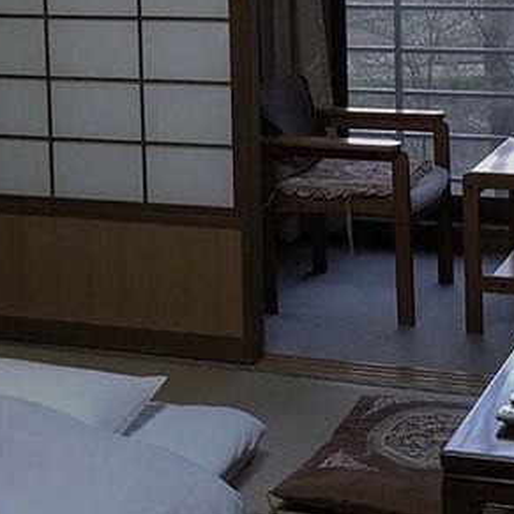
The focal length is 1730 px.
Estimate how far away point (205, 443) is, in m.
4.352
